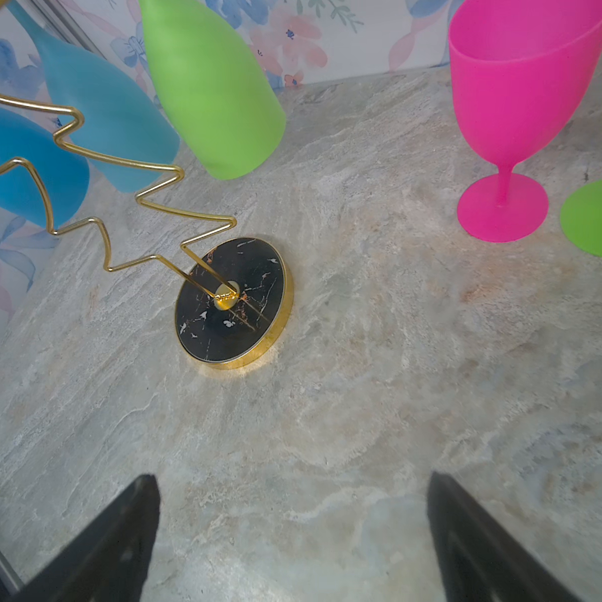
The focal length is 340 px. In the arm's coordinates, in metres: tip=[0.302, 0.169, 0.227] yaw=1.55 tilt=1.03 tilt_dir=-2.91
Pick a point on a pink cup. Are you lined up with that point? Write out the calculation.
Pink cup: pixel (503, 84)
Going straight down, the gripper lands at: (394, 497)
Offset right in the image ≈ 0.113 m
Offset up in the image ≈ 0.192 m
Image right, in the arm's axes = (cos(yaw), sin(yaw)) = (cos(1.55), sin(1.55)) = (0.021, 1.000)
Image up, in the arm's axes = (-sin(yaw), cos(yaw)) = (-1.000, 0.021)
Move = offset right × image right + offset up × image up = 0.113 × (0.021, 1.000) + 0.192 × (-1.000, 0.021) = (-0.190, 0.117) m
Goal = tip + move = (0.302, 0.169) + (-0.190, 0.117) = (0.112, 0.286) m
Distance to move = √((-0.190)² + 0.117²) = 0.223 m
Lined up (within 0.02 m)? 0.223 ≥ 0.02, so no
